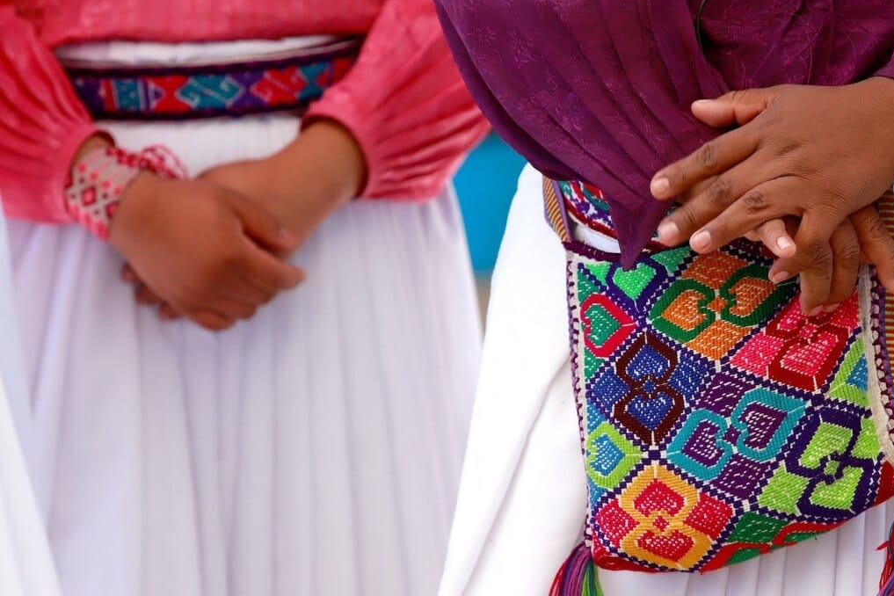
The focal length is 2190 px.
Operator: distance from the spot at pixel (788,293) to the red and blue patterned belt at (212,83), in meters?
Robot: approx. 0.615 meters
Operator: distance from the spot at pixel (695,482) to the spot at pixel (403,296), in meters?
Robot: approx. 0.591 meters
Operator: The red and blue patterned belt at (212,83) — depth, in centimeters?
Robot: approx. 175.8 centimeters
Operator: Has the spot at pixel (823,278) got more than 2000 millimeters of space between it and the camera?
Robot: nope
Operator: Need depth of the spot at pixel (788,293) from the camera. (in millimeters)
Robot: approx. 1330 millimeters
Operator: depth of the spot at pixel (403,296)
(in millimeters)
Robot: approx. 1852 millimeters
